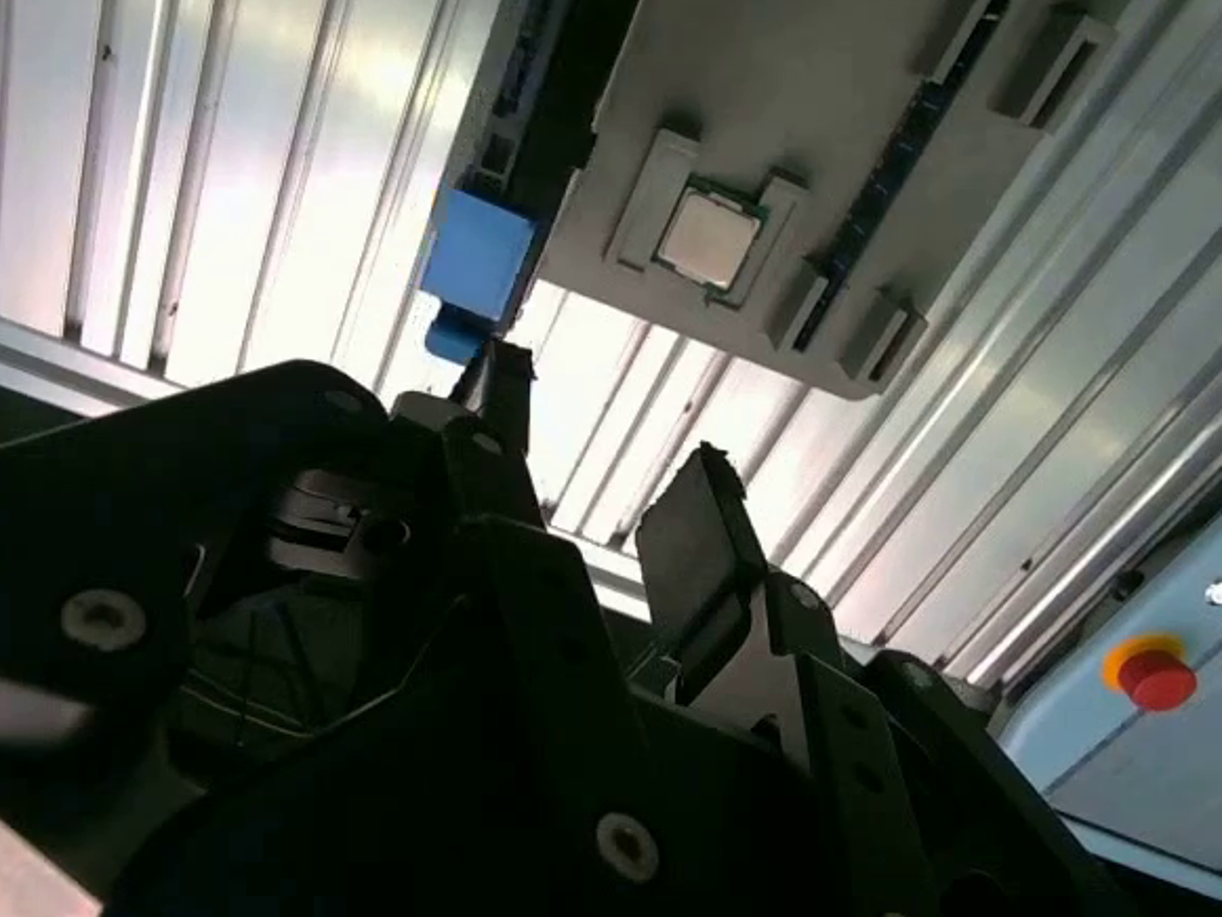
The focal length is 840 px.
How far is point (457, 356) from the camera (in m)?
0.207
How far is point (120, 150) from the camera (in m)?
0.344
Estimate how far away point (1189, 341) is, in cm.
36.1
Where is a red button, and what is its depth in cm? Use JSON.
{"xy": [1159, 680], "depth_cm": 38.4}
